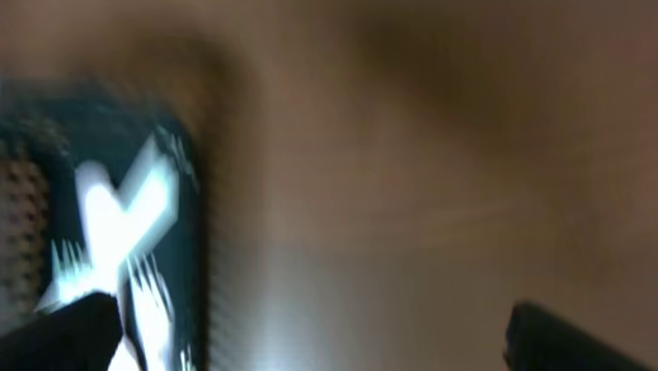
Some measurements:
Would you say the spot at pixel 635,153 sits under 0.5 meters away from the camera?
Yes
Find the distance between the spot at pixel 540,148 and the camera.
282 millimeters
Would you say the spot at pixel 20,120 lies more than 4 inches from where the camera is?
Yes
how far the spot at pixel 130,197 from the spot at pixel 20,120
77 millimeters
